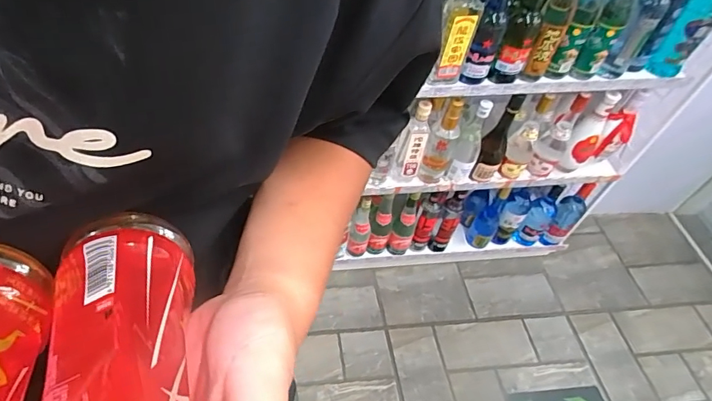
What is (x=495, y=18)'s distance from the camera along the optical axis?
0.966 metres

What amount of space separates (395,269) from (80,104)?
1421 millimetres

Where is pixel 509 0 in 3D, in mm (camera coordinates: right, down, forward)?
(318, -424, 995)

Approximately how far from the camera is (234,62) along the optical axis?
0.193 metres

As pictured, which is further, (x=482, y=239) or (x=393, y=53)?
(x=482, y=239)

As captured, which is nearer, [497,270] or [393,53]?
[393,53]

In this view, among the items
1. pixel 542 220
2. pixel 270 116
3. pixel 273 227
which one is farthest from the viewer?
pixel 542 220

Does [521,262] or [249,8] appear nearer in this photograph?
[249,8]

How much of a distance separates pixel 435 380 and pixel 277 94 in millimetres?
1279

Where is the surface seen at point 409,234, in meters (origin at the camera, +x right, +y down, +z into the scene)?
(0.157, 0.106, 1.400)

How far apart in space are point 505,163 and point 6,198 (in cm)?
121.4

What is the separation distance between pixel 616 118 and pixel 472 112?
1.223ft

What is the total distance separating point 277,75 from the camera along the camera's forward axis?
213 millimetres

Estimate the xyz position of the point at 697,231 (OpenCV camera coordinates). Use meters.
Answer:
(1.374, 0.130, 2.011)

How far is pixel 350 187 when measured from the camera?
32.1 cm

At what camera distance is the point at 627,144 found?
4.186ft

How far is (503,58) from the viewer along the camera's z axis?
1.021 m

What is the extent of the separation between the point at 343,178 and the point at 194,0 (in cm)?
17.0

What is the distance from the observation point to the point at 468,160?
1.185 m

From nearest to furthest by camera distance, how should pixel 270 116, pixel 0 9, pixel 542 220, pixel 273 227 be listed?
pixel 0 9, pixel 270 116, pixel 273 227, pixel 542 220

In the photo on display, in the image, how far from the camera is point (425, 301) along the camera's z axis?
4.893ft

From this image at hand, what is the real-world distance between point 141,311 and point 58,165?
73mm

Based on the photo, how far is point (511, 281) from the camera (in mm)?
1609
